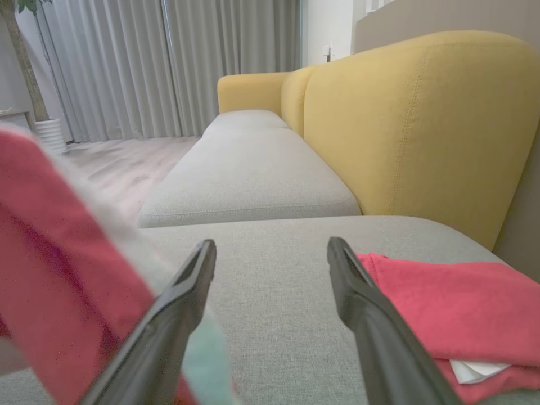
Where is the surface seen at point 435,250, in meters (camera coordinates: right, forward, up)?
(0.235, 0.389, -0.068)

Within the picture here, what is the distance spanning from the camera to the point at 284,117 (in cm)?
235.5

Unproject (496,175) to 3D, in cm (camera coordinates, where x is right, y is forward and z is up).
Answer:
(47.6, 57.8, 5.6)

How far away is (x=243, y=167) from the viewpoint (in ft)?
2.694

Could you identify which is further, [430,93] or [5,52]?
[5,52]

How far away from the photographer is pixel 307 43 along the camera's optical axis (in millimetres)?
2997

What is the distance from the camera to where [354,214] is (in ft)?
2.219

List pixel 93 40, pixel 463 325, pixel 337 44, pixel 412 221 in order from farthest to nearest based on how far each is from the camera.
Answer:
pixel 93 40
pixel 337 44
pixel 412 221
pixel 463 325

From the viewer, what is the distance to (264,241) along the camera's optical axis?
1.344 feet

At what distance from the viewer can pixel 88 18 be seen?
320.9cm

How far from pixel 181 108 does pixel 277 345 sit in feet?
12.585

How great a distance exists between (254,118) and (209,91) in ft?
6.168

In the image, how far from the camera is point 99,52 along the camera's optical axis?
131.79 inches

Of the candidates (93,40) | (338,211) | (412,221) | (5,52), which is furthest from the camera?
(93,40)

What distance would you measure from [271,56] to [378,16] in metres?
2.384

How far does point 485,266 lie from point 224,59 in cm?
373.0

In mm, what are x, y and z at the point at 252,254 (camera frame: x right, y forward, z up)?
(-23, 374, -71)

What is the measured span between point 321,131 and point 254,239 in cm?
85.3

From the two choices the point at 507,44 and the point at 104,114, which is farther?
the point at 104,114

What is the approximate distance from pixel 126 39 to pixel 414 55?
376.3 cm

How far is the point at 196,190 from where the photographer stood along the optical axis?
2.314 feet

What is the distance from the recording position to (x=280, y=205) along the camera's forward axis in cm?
64.8

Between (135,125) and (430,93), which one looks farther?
(135,125)
